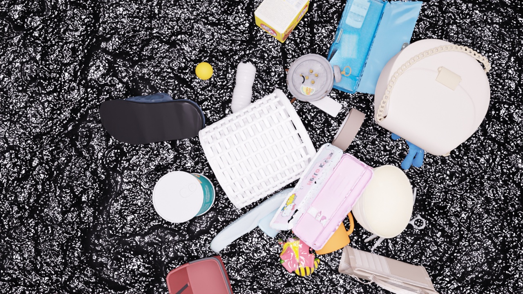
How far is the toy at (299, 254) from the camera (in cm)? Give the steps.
Endpoints: (280, 260), (319, 260)
True size ≈ 8.7 cm
Size in the image = 319 − 280 = 39 px
Focal length ≈ 370 px
Distance from the camera = focal length × true size ÷ size in the image = 370 × 8.7 ÷ 39 = 82.5 cm
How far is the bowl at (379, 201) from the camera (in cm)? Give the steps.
Endpoints: (403, 171), (370, 232)
True size ≈ 14.8 cm
Size in the image = √((403 − 370)² + (232 − 171)²) = 69 px
Distance from the camera = focal length × true size ÷ size in the image = 370 × 14.8 ÷ 69 = 79.4 cm
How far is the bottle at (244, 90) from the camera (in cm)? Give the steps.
Endpoints: (247, 62), (240, 110)
True size ≈ 11.1 cm
Size in the image = √((247 − 240)² + (110 − 62)²) = 49 px
Distance from the camera = focal length × true size ÷ size in the image = 370 × 11.1 ÷ 49 = 83.8 cm
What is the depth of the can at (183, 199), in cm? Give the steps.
Endpoints: (152, 196), (215, 196)
True size ≈ 13.4 cm
Size in the image = 215 − 152 = 63 px
Distance from the camera = focal length × true size ÷ size in the image = 370 × 13.4 ÷ 63 = 78.7 cm
